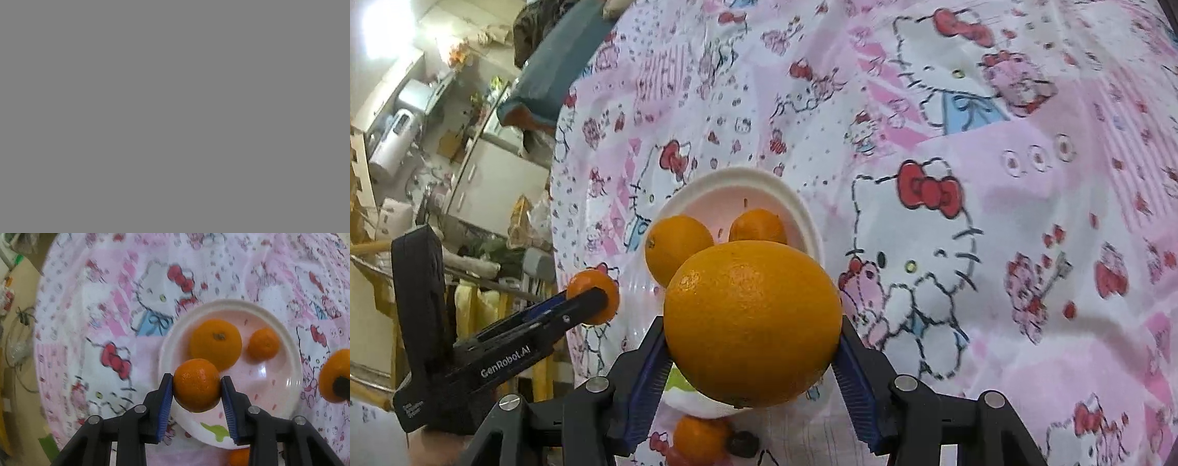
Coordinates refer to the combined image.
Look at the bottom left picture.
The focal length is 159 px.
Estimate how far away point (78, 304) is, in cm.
18.0
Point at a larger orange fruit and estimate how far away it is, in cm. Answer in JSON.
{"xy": [215, 343], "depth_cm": 16.6}
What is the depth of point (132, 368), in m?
0.176
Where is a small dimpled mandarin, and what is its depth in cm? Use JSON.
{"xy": [197, 385], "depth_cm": 10.4}
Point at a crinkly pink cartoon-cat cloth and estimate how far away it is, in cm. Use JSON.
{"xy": [118, 290], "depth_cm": 20.5}
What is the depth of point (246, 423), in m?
0.070
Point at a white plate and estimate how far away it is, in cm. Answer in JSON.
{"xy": [294, 354], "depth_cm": 20.5}
